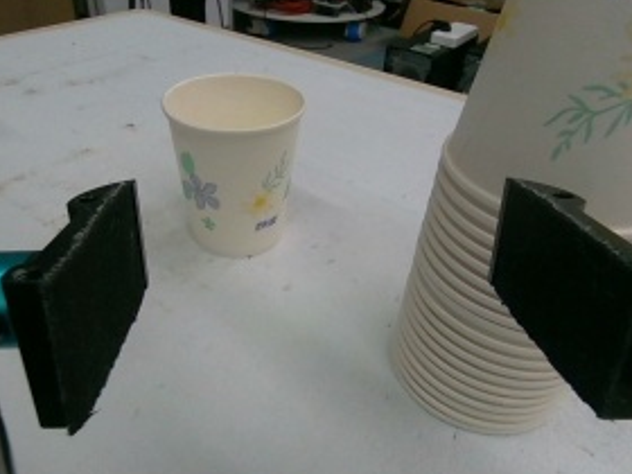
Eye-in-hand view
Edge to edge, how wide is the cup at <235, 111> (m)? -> 0.056 m.
